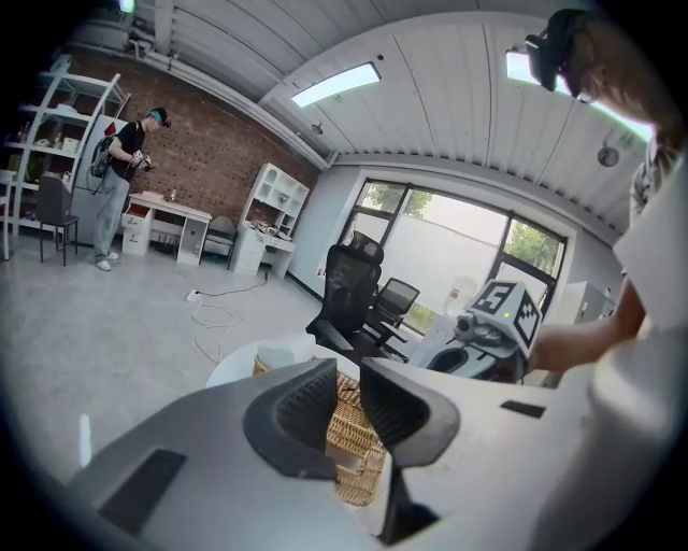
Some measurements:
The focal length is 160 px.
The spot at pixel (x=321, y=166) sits 303 cm from the camera.
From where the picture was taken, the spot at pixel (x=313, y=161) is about 297 cm away.
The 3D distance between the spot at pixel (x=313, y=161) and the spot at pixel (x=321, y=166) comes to 20 cm.
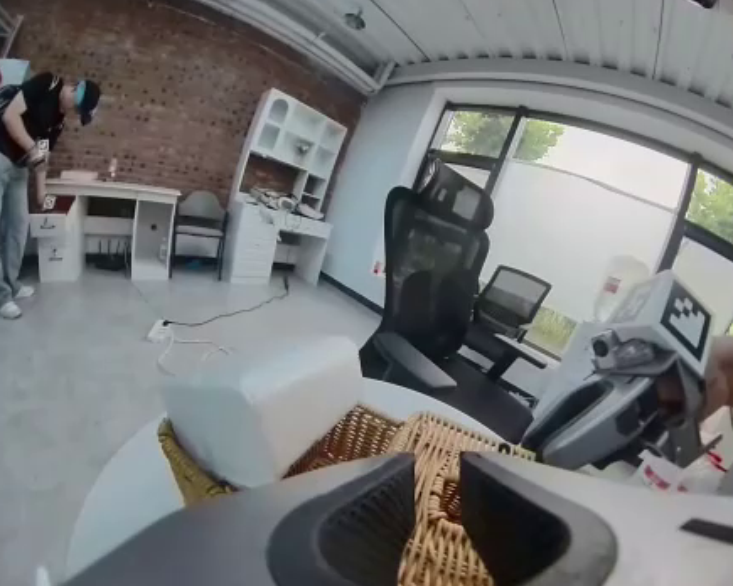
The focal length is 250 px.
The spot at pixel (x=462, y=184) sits 87 cm from the camera.
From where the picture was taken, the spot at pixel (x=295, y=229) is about 273 cm away.
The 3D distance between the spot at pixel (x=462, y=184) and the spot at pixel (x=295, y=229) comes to 216 cm.
